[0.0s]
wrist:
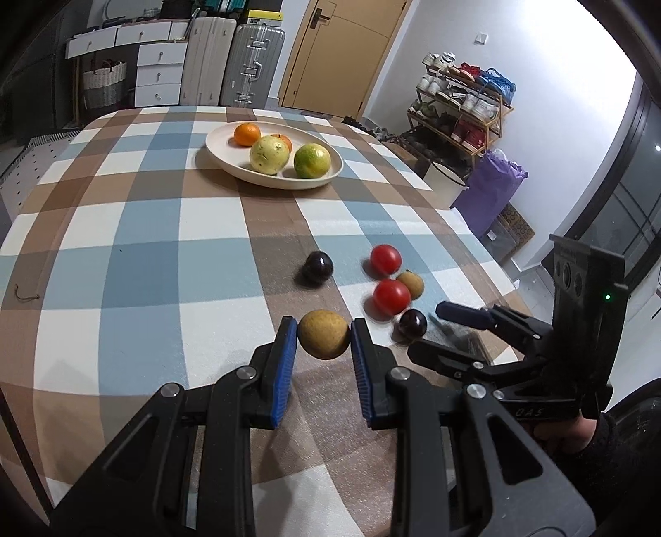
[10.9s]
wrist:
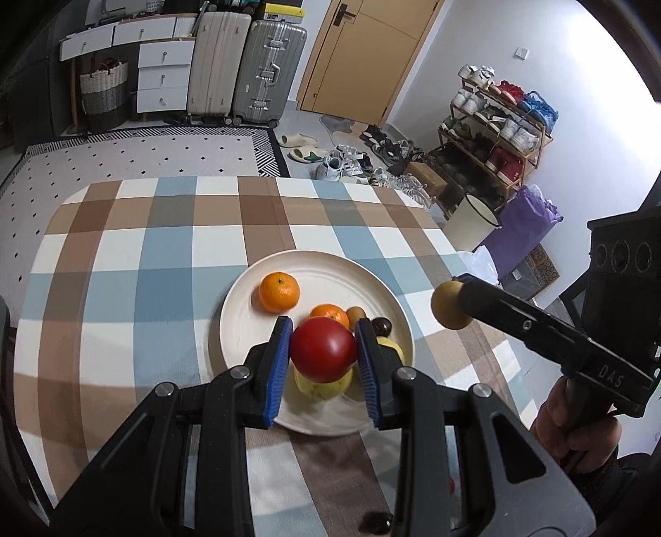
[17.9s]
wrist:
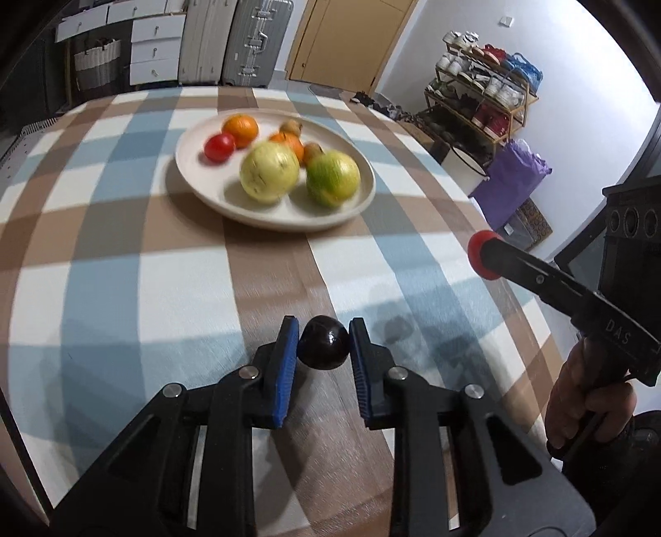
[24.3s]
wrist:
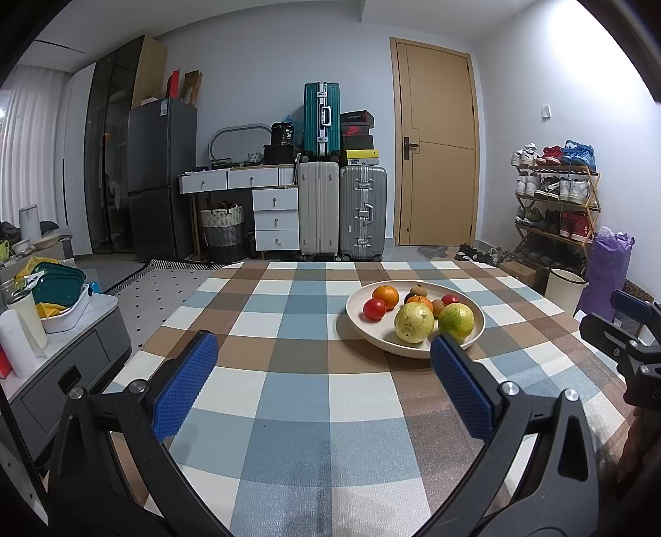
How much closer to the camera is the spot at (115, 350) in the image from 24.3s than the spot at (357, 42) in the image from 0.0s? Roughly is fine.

136 cm

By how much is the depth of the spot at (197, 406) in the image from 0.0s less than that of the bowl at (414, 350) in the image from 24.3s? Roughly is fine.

21 cm

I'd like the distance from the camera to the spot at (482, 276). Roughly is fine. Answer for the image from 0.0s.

37 cm

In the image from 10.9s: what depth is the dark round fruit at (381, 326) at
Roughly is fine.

30 cm

